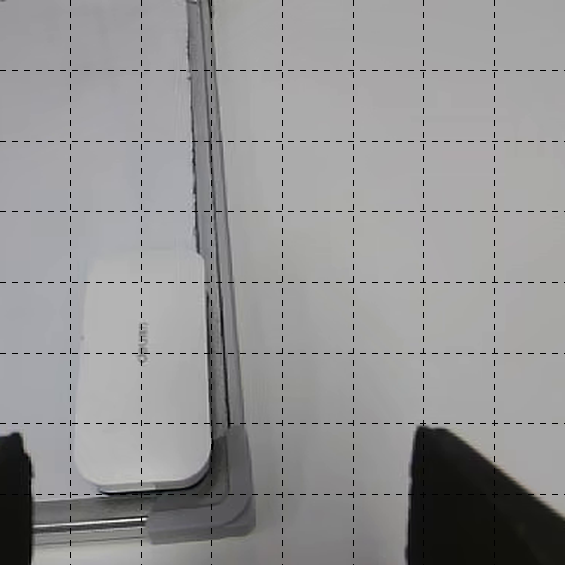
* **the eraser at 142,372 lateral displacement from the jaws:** left: 1.2 in
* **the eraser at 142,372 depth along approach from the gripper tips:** 7.9 in
